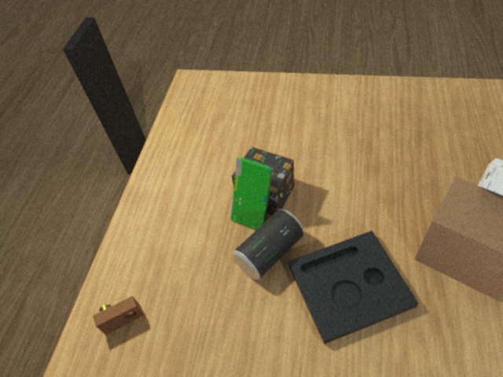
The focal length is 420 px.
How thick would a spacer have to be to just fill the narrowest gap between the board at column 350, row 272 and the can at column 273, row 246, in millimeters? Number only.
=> 12
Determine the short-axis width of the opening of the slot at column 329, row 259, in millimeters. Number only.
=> 18
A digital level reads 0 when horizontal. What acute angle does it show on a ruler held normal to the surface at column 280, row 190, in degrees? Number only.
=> 1
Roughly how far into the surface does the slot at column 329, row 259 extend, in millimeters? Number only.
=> 10
